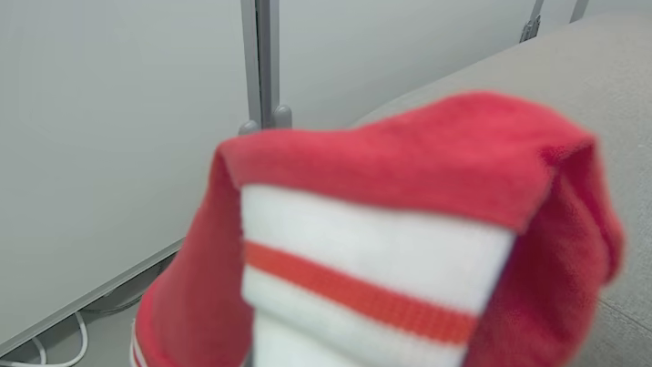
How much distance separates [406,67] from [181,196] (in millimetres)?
594

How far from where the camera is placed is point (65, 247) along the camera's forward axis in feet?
1.946

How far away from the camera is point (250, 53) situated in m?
0.689

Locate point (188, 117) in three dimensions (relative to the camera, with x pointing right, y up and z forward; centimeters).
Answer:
(-19.8, 9.4, 65.4)

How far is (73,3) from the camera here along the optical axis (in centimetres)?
48.0

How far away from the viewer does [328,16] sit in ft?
2.535

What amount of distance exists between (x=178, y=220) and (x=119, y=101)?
227 mm

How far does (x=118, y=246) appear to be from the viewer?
2.161 feet

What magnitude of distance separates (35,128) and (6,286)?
0.209 m

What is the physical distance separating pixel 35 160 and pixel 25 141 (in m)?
0.027

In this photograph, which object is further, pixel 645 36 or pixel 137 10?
pixel 645 36

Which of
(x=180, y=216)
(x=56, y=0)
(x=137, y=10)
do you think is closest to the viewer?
(x=56, y=0)

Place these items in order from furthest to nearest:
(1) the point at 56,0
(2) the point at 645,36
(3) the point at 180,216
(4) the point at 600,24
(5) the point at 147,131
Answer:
(4) the point at 600,24 → (2) the point at 645,36 → (3) the point at 180,216 → (5) the point at 147,131 → (1) the point at 56,0

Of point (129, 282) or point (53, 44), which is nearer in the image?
point (53, 44)

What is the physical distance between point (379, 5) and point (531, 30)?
2.870 feet

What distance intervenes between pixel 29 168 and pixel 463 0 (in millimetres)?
972

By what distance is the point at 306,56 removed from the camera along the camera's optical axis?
77.9cm

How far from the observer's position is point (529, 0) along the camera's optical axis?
1.360 meters

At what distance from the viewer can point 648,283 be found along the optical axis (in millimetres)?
340

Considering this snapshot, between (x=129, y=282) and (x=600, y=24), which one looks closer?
(x=129, y=282)

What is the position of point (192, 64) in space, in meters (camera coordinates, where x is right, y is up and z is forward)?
(-0.182, 0.162, 0.620)

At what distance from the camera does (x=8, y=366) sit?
2.071 ft

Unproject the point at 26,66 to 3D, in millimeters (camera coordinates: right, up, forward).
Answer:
(-312, 121, 473)
